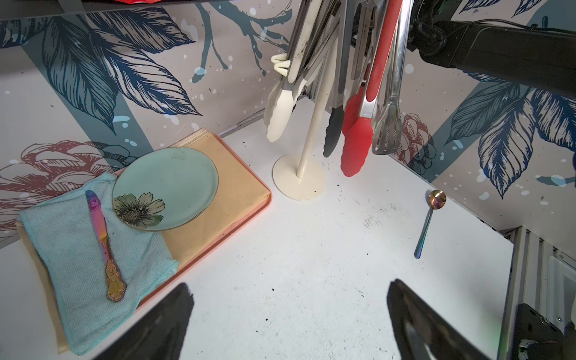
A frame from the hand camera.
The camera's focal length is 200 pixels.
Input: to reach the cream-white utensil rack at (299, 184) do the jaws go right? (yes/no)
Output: Yes.
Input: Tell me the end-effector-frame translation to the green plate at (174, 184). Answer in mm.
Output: left: 244; down: 125; forward: 322
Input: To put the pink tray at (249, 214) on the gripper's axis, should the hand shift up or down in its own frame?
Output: down
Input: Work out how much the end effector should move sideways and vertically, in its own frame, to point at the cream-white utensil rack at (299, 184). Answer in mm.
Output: right: 33; down: 156
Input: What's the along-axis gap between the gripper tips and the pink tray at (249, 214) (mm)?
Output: 289
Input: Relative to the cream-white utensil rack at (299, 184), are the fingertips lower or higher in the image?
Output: Lower.
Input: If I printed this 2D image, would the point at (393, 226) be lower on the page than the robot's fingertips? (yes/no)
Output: No.
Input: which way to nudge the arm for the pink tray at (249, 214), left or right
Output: left
